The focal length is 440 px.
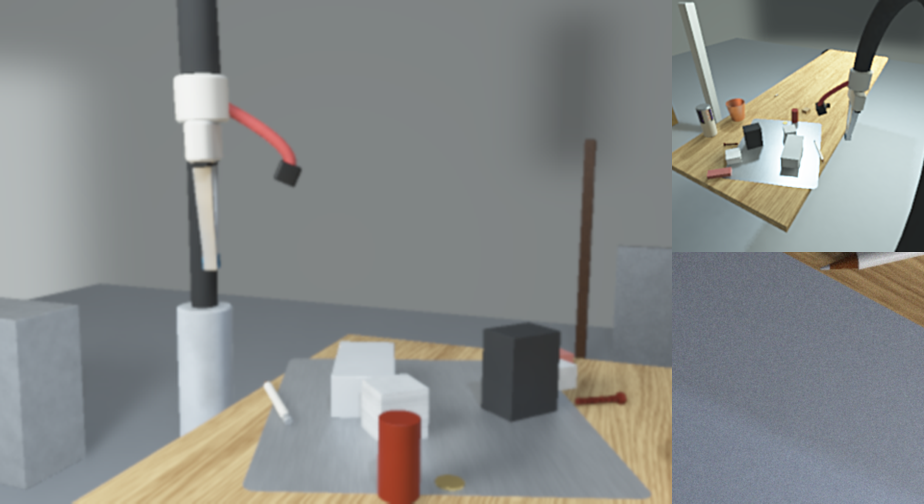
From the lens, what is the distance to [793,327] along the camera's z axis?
114.4cm

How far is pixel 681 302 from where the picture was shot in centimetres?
110.0

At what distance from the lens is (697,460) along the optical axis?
4.106 ft

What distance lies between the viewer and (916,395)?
48.47 inches
